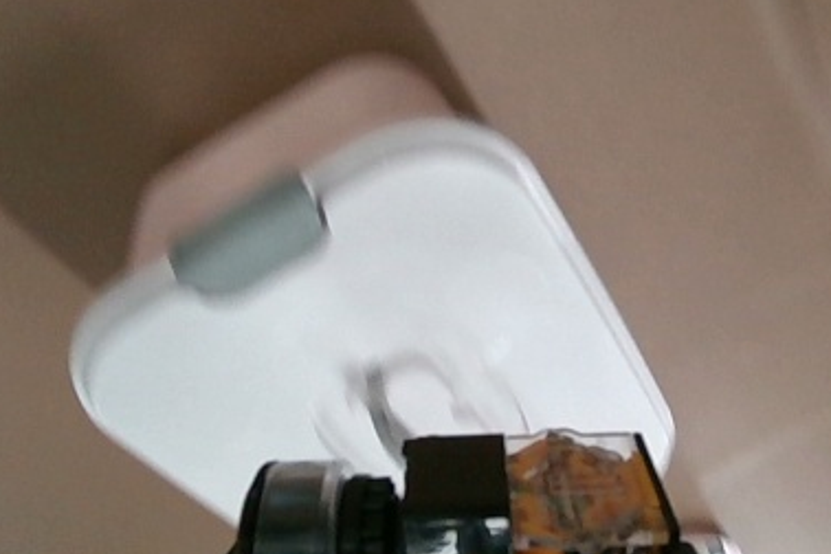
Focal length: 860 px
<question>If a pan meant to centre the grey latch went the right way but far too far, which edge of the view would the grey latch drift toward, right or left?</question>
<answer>right</answer>
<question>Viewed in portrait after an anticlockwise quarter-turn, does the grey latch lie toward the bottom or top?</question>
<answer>bottom</answer>
